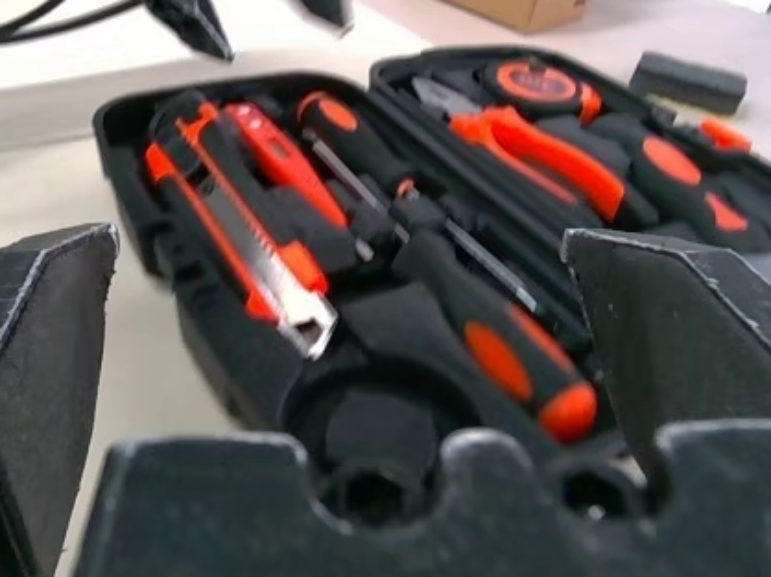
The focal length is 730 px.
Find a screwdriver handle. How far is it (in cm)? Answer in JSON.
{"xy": [521, 358], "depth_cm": 22.8}
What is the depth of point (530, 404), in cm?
22.2
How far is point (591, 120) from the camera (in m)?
0.40
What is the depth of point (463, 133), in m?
0.35
